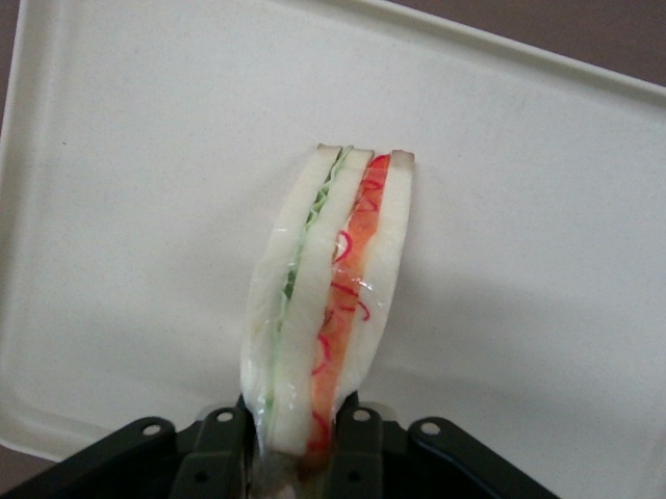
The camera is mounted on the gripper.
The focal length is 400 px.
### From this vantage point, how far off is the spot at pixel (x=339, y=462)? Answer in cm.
9.0 centimetres from the camera.

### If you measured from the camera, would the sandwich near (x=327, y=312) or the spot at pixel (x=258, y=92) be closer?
Looks like the sandwich near (x=327, y=312).

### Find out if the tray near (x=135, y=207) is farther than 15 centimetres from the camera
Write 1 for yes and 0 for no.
1

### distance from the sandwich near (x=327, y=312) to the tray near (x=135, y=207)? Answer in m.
Approximately 0.132 metres.

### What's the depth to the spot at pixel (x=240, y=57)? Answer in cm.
I'd say 19.1 centimetres.

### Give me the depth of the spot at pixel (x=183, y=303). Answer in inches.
Looks like 8.3 inches.

